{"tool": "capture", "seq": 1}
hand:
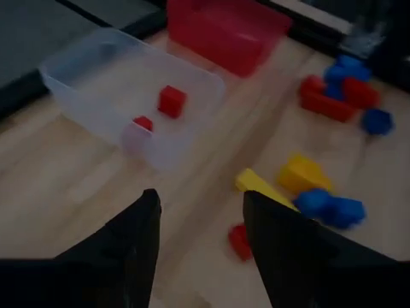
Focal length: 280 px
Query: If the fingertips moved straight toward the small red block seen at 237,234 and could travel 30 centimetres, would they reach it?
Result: yes
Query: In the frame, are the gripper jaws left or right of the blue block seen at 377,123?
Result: left
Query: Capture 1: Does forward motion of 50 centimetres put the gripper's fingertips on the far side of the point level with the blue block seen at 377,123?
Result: yes
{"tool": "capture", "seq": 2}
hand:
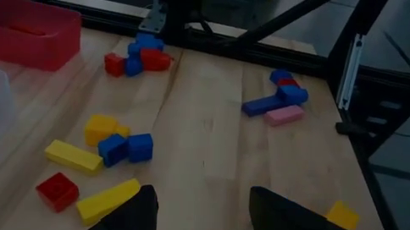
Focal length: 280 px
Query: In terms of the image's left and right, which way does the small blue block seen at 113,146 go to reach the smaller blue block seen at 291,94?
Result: right
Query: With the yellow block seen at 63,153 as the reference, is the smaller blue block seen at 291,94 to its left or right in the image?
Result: right
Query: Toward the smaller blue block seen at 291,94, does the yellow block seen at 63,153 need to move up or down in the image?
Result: up
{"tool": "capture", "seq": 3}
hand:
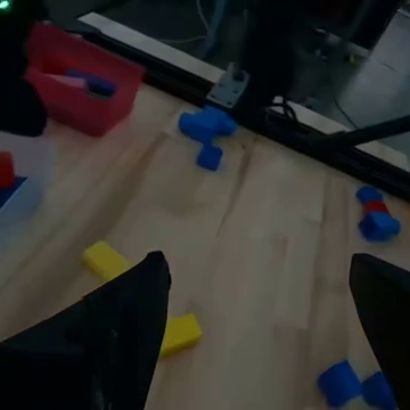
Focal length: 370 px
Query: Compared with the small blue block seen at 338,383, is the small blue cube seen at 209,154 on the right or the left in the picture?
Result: left
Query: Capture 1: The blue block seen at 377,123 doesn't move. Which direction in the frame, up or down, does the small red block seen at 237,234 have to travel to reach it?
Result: up
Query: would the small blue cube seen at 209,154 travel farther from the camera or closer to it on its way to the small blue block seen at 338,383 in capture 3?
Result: closer
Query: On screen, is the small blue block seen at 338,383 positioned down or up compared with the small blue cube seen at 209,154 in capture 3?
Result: down
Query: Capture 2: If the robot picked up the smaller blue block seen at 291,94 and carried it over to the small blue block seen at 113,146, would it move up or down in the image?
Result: down
